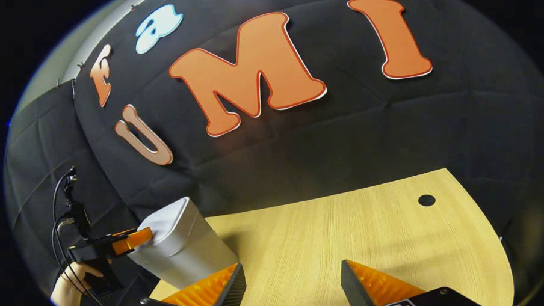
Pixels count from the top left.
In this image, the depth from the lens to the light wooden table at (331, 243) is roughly 55.5 cm.
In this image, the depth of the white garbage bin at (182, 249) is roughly 40.7 cm.
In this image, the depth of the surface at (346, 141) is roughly 64.0 cm.
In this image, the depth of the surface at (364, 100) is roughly 55.6 cm.
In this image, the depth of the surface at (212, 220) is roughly 101.0 cm.
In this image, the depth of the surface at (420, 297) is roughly 5.0 cm.
